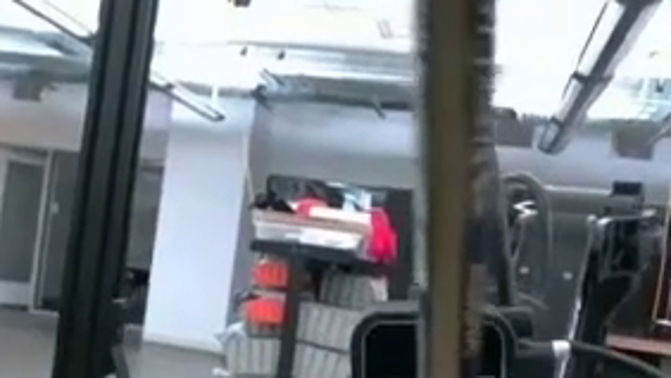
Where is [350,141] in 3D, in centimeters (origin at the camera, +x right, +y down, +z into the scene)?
(9.3, -28.9, 498.1)

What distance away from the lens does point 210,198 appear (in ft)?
16.284

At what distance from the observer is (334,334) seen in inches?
105.76

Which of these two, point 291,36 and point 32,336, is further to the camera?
point 32,336

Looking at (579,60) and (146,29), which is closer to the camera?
(146,29)

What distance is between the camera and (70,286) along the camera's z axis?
56.0 cm

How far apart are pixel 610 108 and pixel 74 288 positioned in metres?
4.457

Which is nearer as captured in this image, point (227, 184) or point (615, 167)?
point (615, 167)

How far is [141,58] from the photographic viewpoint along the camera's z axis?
0.584 metres

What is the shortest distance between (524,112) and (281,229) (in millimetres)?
2427

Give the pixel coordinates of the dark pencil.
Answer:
(448,203)

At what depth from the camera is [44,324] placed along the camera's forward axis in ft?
16.835

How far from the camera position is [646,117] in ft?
15.093

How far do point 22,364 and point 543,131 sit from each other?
11.507ft

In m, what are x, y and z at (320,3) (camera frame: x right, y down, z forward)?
(-0.096, -1.062, 4.619)

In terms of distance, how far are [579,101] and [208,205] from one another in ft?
7.673

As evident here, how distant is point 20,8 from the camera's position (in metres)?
4.531

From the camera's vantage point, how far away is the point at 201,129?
5.043m
